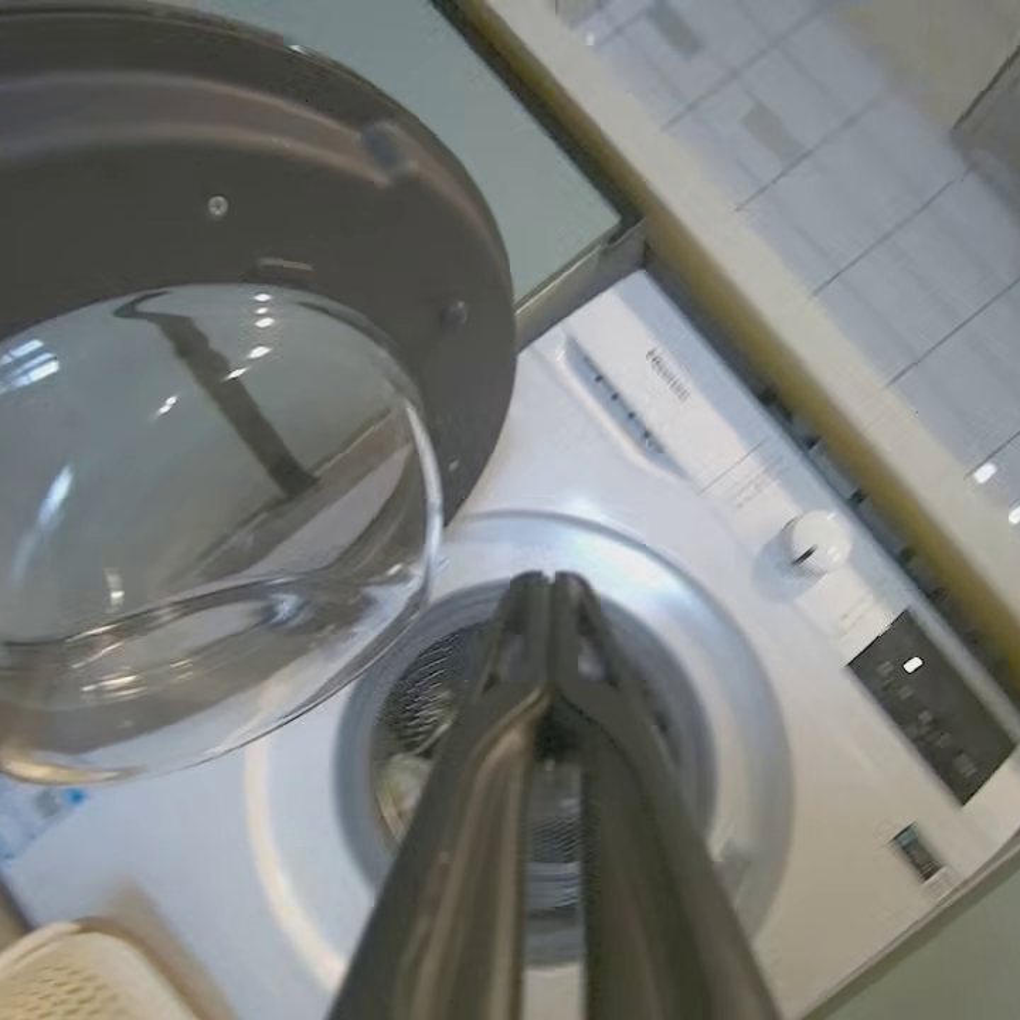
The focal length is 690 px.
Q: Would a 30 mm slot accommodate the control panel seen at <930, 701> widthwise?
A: No.
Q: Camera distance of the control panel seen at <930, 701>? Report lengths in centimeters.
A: 56.8 cm.
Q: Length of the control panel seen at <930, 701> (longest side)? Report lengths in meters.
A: 0.145 m.
